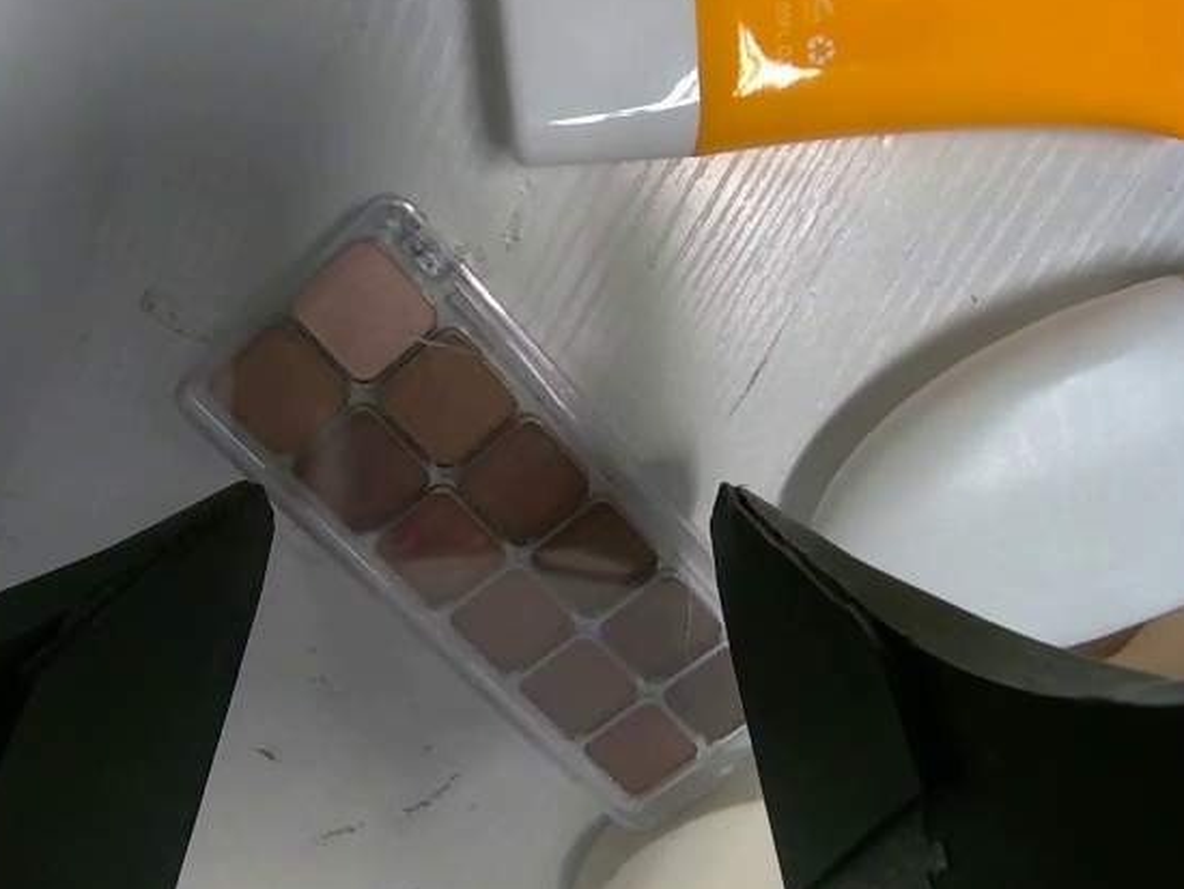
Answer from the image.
If the square compact were picked up and set down at the orange tube, it would have traveled across the image to the right.
The vertical direction in the picture that takes the orange tube to the square compact is down.
